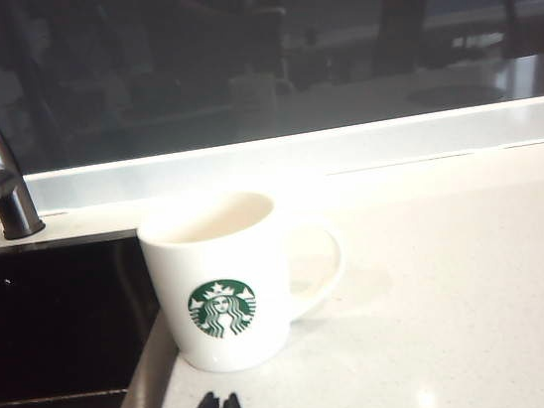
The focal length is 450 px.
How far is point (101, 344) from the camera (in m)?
0.420
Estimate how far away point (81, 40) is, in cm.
55.5
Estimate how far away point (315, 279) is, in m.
0.359
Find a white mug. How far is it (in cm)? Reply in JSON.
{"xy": [214, 250], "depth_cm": 23.9}
